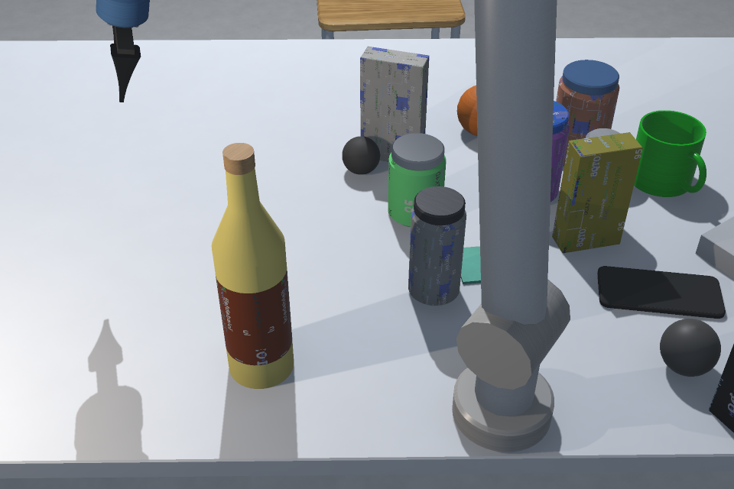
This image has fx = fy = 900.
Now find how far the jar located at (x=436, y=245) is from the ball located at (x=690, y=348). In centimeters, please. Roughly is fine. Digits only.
31
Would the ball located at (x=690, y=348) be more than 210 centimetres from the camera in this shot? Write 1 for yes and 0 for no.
0
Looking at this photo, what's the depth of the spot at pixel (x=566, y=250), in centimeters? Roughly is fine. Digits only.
121
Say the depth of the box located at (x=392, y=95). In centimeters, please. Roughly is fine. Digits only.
130
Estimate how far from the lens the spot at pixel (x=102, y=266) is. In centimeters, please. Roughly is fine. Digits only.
119
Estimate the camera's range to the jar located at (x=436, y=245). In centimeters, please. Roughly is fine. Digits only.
106
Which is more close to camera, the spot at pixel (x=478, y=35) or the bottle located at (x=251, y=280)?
spot at pixel (x=478, y=35)
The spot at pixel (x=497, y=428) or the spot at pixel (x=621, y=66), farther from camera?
spot at pixel (x=621, y=66)
